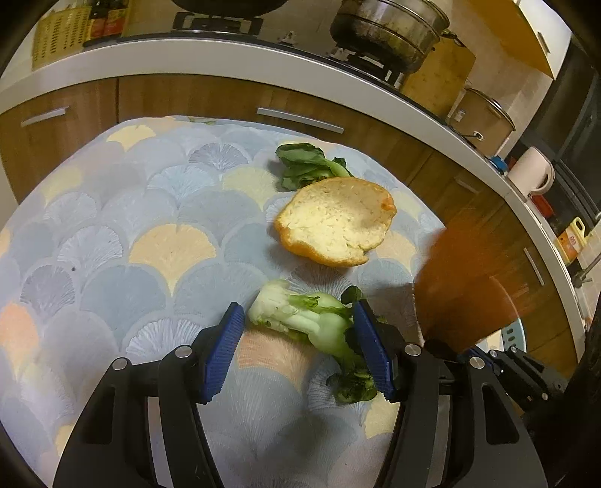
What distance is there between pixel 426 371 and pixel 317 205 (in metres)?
0.148

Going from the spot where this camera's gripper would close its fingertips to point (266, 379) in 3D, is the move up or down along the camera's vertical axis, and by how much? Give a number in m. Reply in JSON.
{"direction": "down", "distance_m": 0.038}

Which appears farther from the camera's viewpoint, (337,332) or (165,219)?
(165,219)

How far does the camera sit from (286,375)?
11.6cm

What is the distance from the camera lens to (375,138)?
1.218ft

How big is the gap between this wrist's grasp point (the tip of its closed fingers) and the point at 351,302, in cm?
3.1

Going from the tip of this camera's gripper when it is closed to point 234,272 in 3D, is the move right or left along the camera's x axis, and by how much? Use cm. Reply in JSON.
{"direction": "left", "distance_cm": 4.2}

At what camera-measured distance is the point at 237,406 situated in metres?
0.097

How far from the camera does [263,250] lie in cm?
16.0

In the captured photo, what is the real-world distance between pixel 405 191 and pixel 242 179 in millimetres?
225

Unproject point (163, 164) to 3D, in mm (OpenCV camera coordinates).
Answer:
(-121, -74, 169)

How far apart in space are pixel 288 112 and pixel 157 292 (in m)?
0.310

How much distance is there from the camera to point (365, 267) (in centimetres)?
18.5

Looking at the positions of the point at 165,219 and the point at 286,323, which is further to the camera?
the point at 165,219

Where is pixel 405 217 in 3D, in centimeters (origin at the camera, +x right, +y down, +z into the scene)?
(12.6, -3.7, 25.5)

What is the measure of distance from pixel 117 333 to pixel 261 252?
0.361 feet

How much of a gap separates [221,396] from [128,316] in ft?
0.225

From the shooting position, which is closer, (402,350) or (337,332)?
(402,350)

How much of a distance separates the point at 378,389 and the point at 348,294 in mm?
68

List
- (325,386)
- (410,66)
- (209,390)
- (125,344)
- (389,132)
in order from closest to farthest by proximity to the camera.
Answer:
(209,390) < (125,344) < (325,386) < (389,132) < (410,66)

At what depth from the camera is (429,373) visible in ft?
0.202

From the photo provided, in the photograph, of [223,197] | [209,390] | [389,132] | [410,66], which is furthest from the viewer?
[410,66]

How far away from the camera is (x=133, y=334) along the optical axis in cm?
9.7

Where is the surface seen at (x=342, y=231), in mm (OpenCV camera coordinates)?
(35, -14, 193)

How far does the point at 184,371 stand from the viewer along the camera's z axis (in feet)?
0.214

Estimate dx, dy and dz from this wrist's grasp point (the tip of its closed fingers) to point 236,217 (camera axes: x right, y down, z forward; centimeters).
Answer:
(-4.8, -5.7, 3.7)

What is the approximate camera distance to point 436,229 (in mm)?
272
